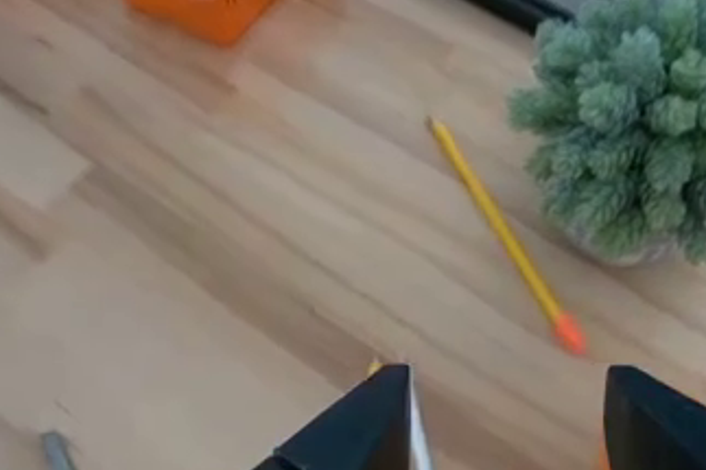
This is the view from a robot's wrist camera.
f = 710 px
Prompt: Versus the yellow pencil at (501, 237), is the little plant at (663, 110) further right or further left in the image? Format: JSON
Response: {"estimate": "right"}

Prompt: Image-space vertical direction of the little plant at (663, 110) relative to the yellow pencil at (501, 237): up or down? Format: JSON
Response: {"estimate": "up"}

